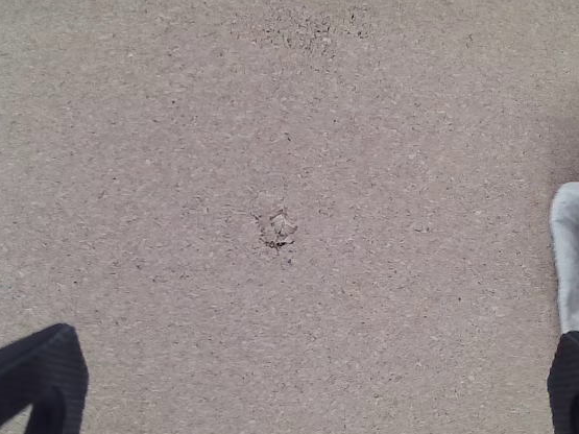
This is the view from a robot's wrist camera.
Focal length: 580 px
Q1. The surface at (537, 304) — depth? Reply in plain English.
A1. It's 21.2 cm away.

Q2. What's the camera depth reading for the surface at (514, 218)? Reply in plain English.
A2. That's 20.9 cm.

Q3. What's the z-distance of the surface at (51, 27) from the camera? Reply in plain English.
A3. Depth: 18.7 cm.

Q4. How far into the scene is the surface at (311, 124), counting from the camera? Reply in plain English.
A4. It's roughly 19.9 cm from the lens.

Q5. Along the viewing direction, how far away is the surface at (401, 129)? Reply in plain English.
A5. The camera is 20.3 cm from the surface at (401, 129).

